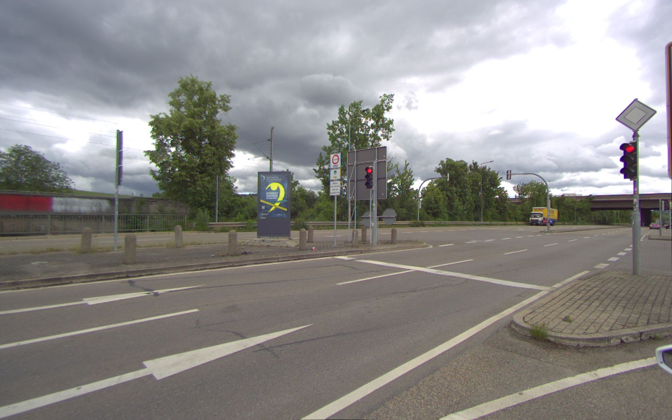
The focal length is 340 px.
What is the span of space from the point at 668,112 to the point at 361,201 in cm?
3064

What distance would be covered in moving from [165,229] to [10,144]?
3537 centimetres

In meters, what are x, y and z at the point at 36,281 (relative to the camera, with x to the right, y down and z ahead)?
(-5.74, 1.27, 6.53)

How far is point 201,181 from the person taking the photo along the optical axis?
23715mm

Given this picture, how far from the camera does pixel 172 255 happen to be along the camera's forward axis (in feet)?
31.1

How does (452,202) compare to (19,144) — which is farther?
(452,202)

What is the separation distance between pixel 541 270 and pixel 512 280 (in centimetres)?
228

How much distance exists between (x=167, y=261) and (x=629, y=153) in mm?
11932

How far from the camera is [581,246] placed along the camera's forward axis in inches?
660

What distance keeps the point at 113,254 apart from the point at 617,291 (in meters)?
11.8

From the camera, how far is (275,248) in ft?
37.7

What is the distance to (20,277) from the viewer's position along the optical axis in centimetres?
646

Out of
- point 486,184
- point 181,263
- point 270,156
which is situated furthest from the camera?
point 486,184

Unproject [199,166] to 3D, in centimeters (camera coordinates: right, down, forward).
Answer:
(-965, -308, 2388)

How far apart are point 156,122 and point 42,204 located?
9.28 meters

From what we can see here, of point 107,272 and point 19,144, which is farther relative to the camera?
point 19,144

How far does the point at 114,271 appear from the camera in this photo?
747cm

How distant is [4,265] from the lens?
764 cm

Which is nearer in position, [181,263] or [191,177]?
[181,263]

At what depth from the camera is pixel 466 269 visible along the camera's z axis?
904 centimetres

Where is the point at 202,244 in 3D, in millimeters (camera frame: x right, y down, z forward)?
(-4971, 1122, 12547)

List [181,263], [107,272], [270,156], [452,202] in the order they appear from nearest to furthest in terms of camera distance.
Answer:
[107,272]
[181,263]
[270,156]
[452,202]

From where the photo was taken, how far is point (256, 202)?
14392 mm
